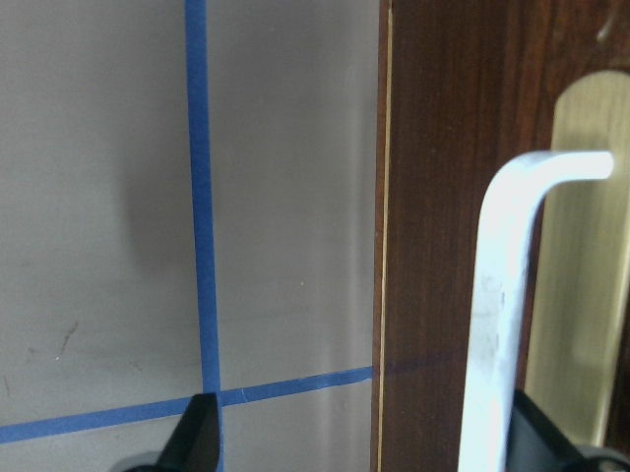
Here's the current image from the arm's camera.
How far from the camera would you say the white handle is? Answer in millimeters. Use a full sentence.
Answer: From the lens, the white handle is about 131 millimetres away.
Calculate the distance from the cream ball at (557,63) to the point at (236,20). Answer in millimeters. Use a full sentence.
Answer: No cream ball in view, so I can't say.
